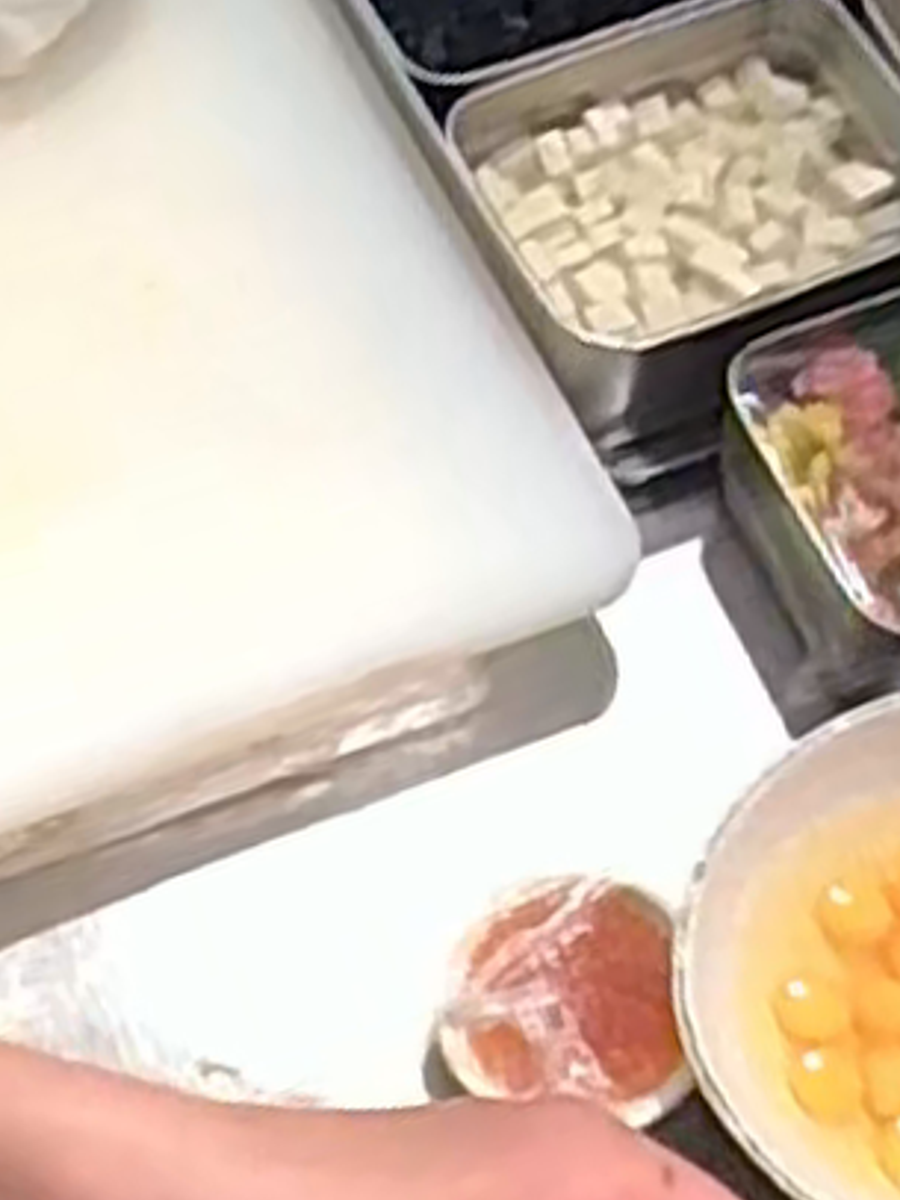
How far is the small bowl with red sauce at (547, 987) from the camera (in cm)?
50.0
